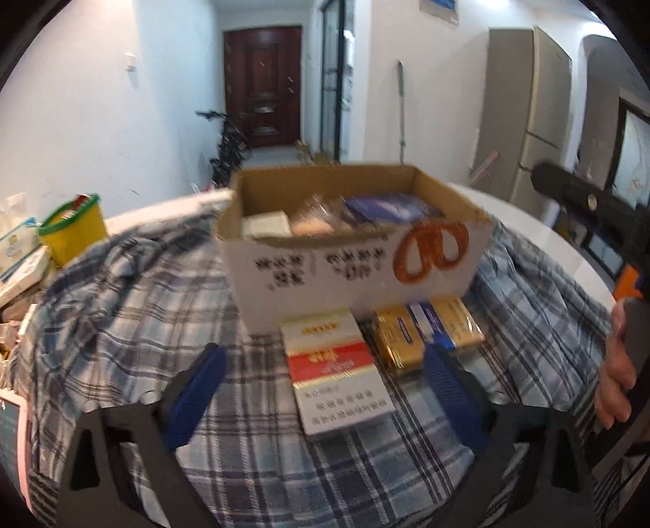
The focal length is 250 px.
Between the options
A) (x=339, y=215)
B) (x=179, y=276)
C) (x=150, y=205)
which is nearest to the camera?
(x=339, y=215)

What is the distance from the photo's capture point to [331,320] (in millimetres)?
182

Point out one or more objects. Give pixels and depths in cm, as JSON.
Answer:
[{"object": "red-and-white pack", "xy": [337, 370], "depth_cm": 15.2}]

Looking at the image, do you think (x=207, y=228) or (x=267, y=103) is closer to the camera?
(x=207, y=228)

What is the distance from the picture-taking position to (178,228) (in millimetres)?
276

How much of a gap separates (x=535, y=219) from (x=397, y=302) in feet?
1.730

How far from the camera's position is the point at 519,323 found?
0.635ft

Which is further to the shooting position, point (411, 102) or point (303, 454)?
point (411, 102)

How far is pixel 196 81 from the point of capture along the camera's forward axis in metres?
1.571

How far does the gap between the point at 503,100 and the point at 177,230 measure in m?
1.950

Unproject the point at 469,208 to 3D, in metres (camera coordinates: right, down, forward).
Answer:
(0.132, -0.060, 0.197)

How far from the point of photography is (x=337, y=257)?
16.1cm

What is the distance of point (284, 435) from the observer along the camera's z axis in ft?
0.423

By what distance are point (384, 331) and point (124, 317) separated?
257mm

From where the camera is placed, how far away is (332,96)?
6.827 ft

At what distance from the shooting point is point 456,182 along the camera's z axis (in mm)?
1653

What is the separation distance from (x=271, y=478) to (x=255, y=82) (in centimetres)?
417.5

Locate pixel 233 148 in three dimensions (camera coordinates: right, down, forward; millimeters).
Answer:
(-859, -1183, 2023)
